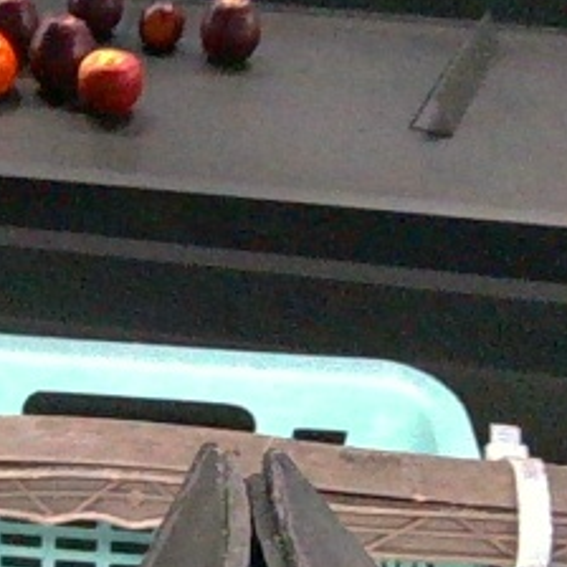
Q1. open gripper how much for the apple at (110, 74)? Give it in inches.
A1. Around 2.9 in, I'd say.

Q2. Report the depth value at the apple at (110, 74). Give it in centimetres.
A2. About 115.8 cm.

